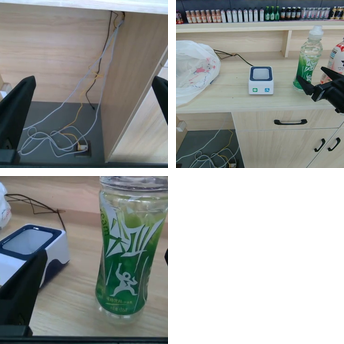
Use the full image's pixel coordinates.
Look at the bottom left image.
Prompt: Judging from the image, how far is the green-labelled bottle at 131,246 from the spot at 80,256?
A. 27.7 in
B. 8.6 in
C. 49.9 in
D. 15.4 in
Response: B

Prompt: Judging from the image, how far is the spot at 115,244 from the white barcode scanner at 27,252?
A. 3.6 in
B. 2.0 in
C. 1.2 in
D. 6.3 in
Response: D

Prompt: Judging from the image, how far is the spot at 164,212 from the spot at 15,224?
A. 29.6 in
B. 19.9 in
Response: B

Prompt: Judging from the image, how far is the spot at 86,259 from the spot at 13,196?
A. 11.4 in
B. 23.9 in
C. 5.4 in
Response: B

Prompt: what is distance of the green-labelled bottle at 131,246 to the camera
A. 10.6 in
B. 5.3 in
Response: B

